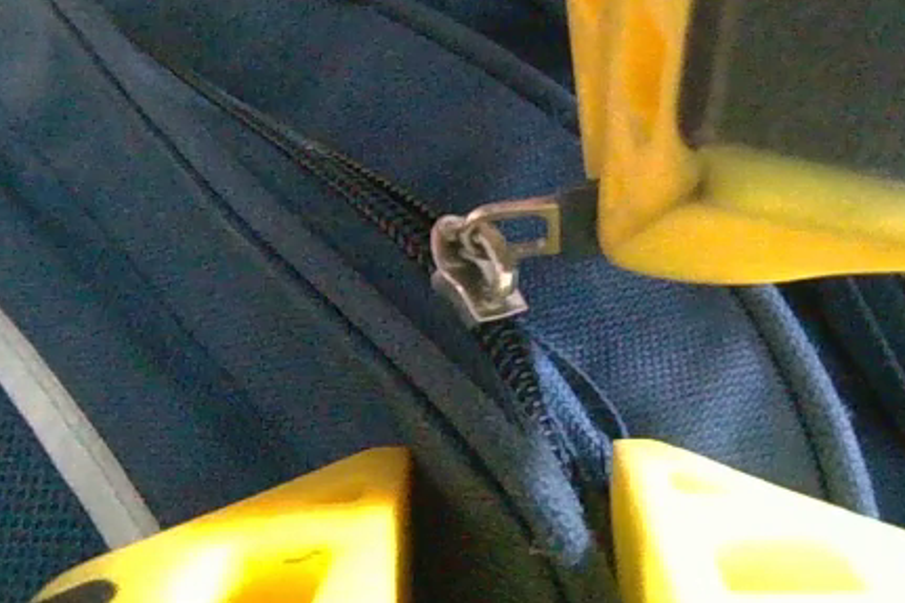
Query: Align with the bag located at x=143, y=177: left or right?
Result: Left
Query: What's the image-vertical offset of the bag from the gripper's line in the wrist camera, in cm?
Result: 2.4cm up
